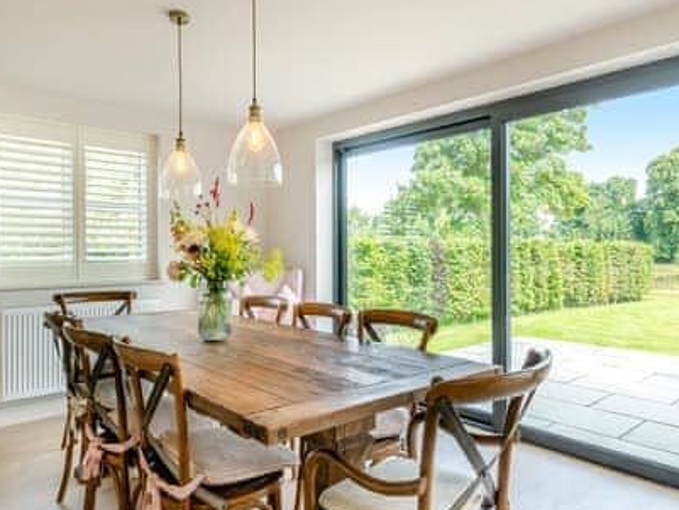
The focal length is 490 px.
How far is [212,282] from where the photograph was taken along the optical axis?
7.45 feet

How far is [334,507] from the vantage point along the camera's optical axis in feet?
4.61

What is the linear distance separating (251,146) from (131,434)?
130 cm

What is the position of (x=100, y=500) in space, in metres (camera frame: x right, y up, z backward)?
(-1.22, -1.25, -2.56)

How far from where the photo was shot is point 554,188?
3.19 m

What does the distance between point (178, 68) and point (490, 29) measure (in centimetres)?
200

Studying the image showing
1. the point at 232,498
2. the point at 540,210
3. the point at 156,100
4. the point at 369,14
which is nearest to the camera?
the point at 232,498

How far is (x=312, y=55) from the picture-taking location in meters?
3.05

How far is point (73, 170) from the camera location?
392 cm

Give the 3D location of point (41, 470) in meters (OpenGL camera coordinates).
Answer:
(-1.70, -1.22, -2.85)

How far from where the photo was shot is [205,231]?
222 centimetres

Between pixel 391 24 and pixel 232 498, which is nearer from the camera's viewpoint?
pixel 232 498

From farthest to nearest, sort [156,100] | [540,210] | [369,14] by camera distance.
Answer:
1. [156,100]
2. [540,210]
3. [369,14]

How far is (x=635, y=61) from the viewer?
2.68m

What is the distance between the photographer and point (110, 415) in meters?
2.14

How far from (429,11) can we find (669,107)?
143 cm

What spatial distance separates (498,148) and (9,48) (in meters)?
3.14

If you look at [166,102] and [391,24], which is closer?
[391,24]

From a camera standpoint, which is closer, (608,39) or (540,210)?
(608,39)

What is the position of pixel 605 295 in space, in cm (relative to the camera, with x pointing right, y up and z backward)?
(160, -24, -302)

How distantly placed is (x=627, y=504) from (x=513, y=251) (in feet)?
5.00

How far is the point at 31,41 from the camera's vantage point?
9.12ft

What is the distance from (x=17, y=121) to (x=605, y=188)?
4131 millimetres
